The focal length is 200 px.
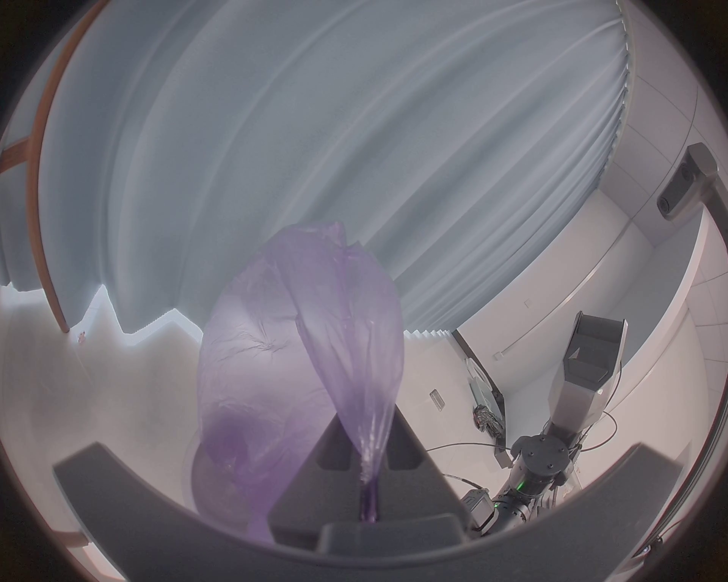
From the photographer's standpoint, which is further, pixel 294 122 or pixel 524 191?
pixel 524 191

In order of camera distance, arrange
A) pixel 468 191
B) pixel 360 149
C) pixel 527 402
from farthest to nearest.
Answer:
pixel 527 402
pixel 468 191
pixel 360 149

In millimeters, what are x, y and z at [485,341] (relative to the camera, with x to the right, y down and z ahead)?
(1313, 535, 1890)

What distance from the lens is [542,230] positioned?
42.12 inches

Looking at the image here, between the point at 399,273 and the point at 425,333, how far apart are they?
46.96 inches

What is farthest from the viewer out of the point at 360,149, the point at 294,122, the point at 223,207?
the point at 360,149

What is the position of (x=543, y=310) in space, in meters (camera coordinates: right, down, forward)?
(1.857, 0.186, 1.592)

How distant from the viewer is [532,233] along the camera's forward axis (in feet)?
3.304

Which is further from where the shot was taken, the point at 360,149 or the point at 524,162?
the point at 524,162

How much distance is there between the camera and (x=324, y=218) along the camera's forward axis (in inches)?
15.24

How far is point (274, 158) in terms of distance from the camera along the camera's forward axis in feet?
0.775

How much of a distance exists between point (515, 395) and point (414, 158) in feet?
7.450

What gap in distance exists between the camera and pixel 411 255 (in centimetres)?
54.5

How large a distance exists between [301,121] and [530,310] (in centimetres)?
237.3

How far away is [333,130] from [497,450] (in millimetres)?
1736

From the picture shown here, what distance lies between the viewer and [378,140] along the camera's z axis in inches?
12.44

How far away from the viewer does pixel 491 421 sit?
3.477ft

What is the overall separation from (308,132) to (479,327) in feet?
7.413

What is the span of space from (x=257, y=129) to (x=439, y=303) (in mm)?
1144

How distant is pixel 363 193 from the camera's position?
0.359 metres

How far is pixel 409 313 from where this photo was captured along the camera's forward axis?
1.019 metres

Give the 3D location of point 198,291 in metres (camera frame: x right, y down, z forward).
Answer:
(-0.356, -0.002, 0.344)

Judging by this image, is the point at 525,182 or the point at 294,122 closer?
the point at 294,122
